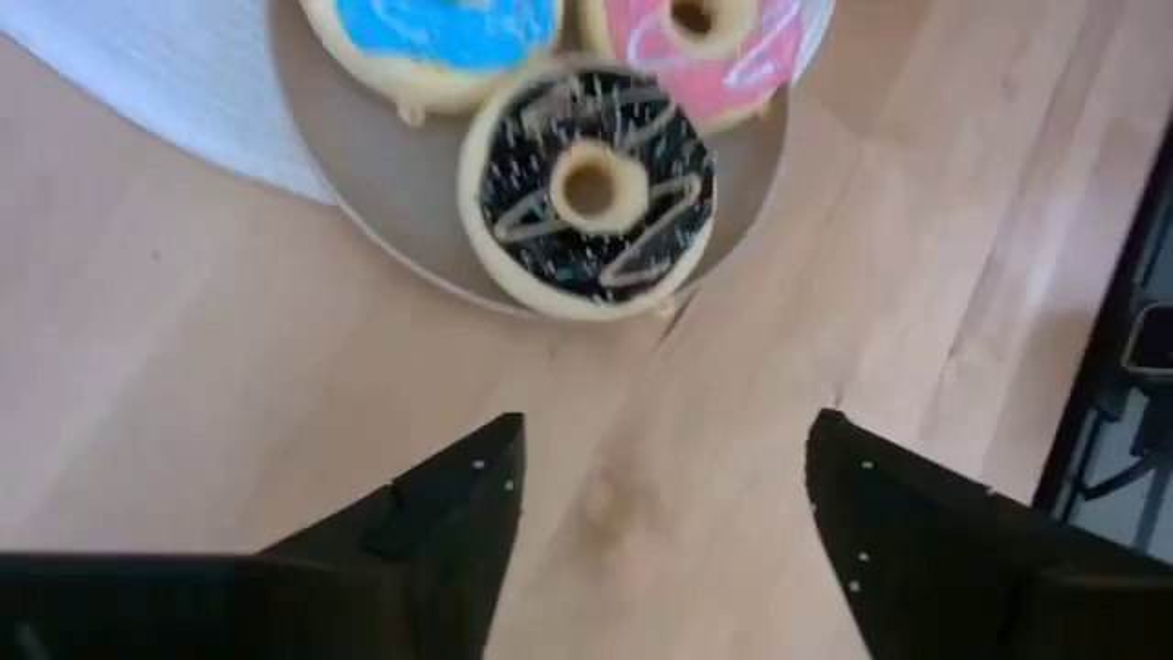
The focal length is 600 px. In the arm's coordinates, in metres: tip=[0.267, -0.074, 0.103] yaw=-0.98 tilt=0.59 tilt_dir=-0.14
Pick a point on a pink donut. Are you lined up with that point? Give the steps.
Pink donut: at (723, 83)
Going straight down, the gripper lands at: (494, 412)
Error right in the image ~ 0.070 m
Error up in the image ~ 0.115 m
Image right, in the arm's axes = (cos(yaw), sin(yaw)) = (cos(-0.98), sin(-0.98)) = (0.557, -0.830)
Image up, in the arm's axes = (-sin(yaw), cos(yaw)) = (0.830, 0.557)
Move = error right * image right + error up * image up = 0.070 * (0.557, -0.830) + 0.115 * (0.830, 0.557) = (0.134, 0.006) m
New position = tip + move = (0.267, -0.074) + (0.134, 0.006) = (0.401, -0.068) m
Distance to move = sqrt(0.134**2 + 0.006**2) = 0.134 m
Lined up (within 0.02 m)? 0.134 >= 0.02, so no
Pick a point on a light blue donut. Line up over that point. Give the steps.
Light blue donut: at (473, 35)
Going straight down, the gripper lands at: (494, 412)
Error right in the image ~ -0.017 m
Error up in the image ~ 0.115 m
Image right, in the arm's axes = (cos(yaw), sin(yaw)) = (cos(-0.98), sin(-0.98)) = (0.557, -0.830)
Image up, in the arm's axes = (-sin(yaw), cos(yaw)) = (0.830, 0.557)
Move = error right * image right + error up * image up = -0.017 * (0.557, -0.830) + 0.115 * (0.830, 0.557) = (0.086, 0.078) m
New position = tip + move = (0.267, -0.074) + (0.086, 0.078) = (0.353, 0.004) m
Distance to move = sqrt(0.086**2 + 0.078**2) = 0.116 m
Lined up before moving (within 0.02 m)? 0.116 >= 0.02, so no
